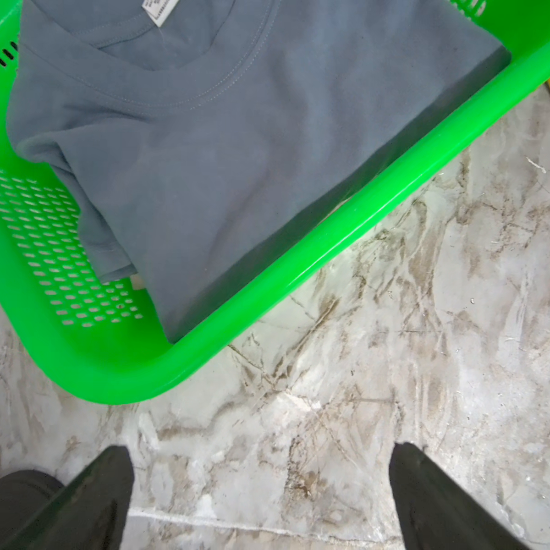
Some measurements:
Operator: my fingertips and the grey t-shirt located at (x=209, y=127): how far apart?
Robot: 186 mm
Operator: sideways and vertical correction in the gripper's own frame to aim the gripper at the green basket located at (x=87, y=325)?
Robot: Left 112 mm, then down 22 mm
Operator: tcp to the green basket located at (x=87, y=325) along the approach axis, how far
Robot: 100 mm
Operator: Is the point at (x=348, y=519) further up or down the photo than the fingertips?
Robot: Down
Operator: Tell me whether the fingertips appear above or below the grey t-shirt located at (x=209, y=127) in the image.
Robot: Below
